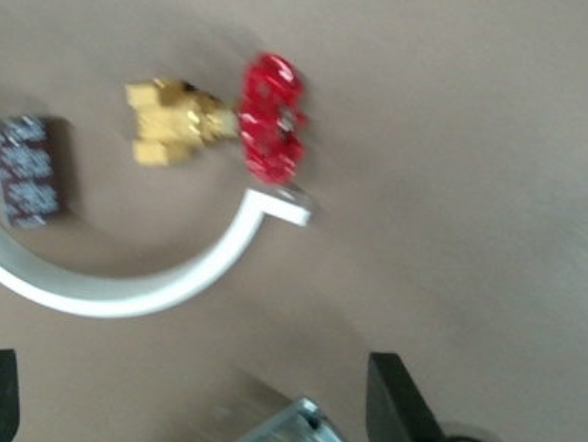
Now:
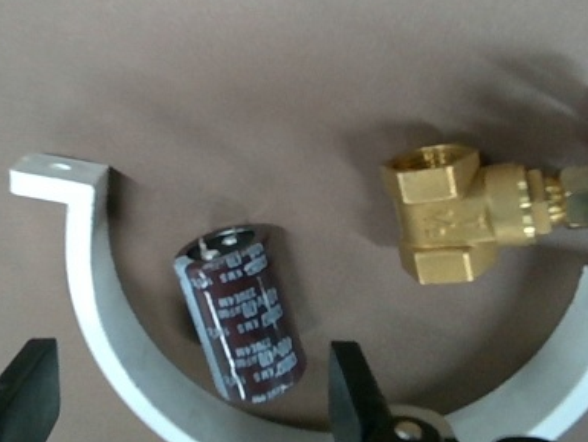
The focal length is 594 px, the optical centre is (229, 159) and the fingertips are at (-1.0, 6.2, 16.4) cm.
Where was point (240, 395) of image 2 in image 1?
[12, 220]
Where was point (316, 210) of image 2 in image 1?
[92, 111]
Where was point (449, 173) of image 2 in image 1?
[153, 88]
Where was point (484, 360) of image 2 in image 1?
[190, 235]
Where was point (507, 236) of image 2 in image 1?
[187, 137]
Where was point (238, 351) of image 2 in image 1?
[11, 187]
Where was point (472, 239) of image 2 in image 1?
[166, 136]
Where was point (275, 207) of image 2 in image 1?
[67, 106]
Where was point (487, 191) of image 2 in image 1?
[176, 105]
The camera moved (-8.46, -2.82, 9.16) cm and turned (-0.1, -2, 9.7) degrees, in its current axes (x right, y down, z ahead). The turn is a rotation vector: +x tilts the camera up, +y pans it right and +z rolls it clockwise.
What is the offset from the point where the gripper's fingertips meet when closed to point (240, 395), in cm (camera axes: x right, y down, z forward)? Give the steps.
Match in image 1: (12, 220)
Lens distortion: small
Corrected for the turn = (12, 220) rotated by (0.1, 2, -9.7) degrees = (48, 252)
Disparity in x = 48 - 240 = -192 px
Pixels from centre = 48 - 229 = -181 px
Depth = (focal length · move right - pixels from centre · move ahead) / disparity = (594 · (-8.46) - (-181) · 9.16) / (-192) = (-5025.24 - (-1657.96)) / (-192) = -3367.28 / (-192) = 17.5 cm
Right of the camera = (x - centre x) · depth / focal length = (240 - 229) · 17.5 / 594 = 0.3 cm
Down from the camera = (y - centre y) · depth / focal length = (395 - 159) · 17.5 / 594 = 7.0 cm
From the fingertips = (right, down, depth) - fingertips = (0.3, 7.0, 17.5) - (-1.0, 6.2, 16.4) = (1.3, 0.8, 1.1) cm
Is that point where the fingertips would close? maybe
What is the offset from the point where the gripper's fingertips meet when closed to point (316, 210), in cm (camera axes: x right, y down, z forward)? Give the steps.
Match in image 1: (92, 111)
Lens distortion: small
Corrected for the turn = (92, 111) rotated by (0.1, 2, -9.7) degrees = (107, 132)
Disparity in x = 107 - 316 = -209 px
Pixels from centre = 107 - 229 = -122 px
Depth = (focal length · move right - pixels from centre · move ahead) / disparity = (594 · (-8.46) - (-122) · 9.16) / (-209) = (-5025.24 - (-1117.52)) / (-209) = -3907.72 / (-209) = 18.7 cm
Right of the camera = (x - centre x) · depth / focal length = (316 - 229) · 18.7 / 594 = 2.7 cm
Down from the camera = (y - centre y) · depth / focal length = (210 - 159) · 18.7 / 594 = 1.6 cm
From the fingertips = (right, down, depth) - fingertips = (2.7, 1.6, 18.7) - (-1.0, 6.2, 16.4) = (3.7, -4.6, 2.3) cm
Is that point where the fingertips would close? no
